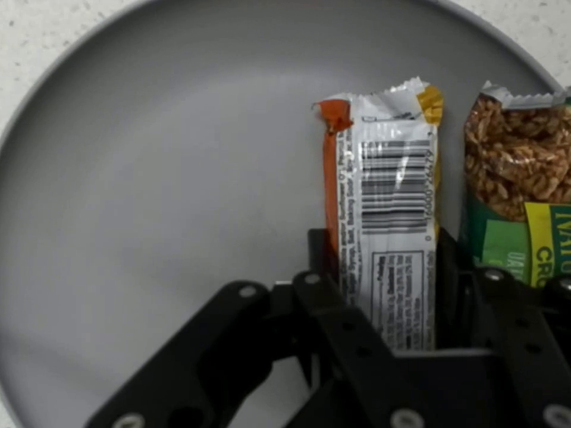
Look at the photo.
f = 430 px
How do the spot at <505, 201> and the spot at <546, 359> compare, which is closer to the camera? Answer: The spot at <546, 359>.
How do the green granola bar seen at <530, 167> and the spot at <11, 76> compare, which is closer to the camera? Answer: The green granola bar seen at <530, 167>.
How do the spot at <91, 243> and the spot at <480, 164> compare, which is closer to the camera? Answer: The spot at <480, 164>.
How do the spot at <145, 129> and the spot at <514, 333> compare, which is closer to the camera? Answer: The spot at <514, 333>.
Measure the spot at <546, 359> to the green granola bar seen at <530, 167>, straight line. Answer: About 3.1 inches.
